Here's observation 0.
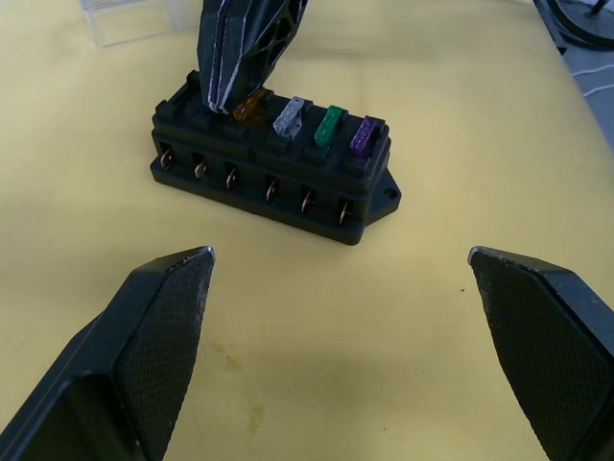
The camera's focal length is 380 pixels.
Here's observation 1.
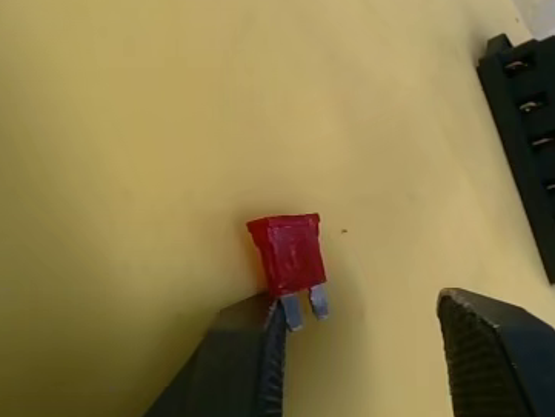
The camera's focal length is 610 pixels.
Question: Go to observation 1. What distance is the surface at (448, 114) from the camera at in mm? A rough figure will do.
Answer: 198

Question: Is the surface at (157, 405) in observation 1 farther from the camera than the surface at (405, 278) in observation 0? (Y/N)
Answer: N

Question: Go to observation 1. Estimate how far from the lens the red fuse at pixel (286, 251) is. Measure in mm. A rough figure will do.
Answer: 101

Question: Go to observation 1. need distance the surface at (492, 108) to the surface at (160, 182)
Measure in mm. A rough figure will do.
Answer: 178

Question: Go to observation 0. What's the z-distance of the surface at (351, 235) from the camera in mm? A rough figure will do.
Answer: 151

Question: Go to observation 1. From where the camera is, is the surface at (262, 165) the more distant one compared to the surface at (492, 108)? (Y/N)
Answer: N

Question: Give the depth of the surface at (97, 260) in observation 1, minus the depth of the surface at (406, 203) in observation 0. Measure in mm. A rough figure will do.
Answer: -94

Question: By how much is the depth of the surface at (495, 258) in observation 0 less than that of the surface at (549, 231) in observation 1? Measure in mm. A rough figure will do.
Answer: 135

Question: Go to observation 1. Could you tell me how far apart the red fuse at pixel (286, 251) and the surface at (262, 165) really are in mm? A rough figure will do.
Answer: 19

